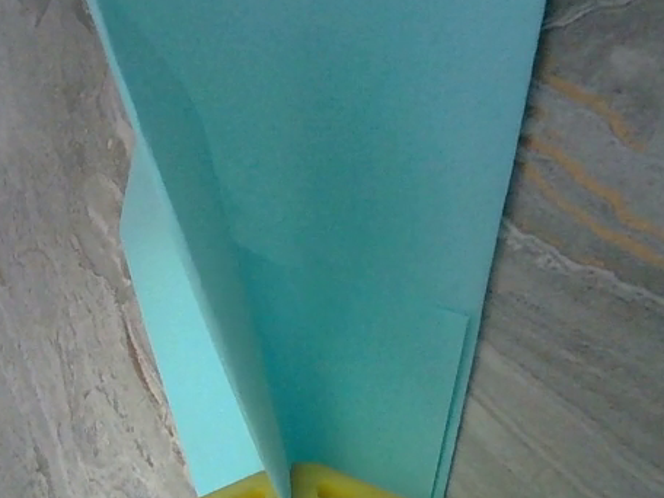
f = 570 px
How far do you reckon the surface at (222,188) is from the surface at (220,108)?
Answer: 1.4 centimeters
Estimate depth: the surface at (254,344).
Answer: 9.6 centimeters
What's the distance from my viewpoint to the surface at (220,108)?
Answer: 9.9 centimeters
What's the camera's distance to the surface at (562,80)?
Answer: 8.1 centimeters
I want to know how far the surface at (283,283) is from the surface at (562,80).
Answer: 5.1 centimeters
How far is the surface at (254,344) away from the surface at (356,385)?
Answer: 1.9 centimeters
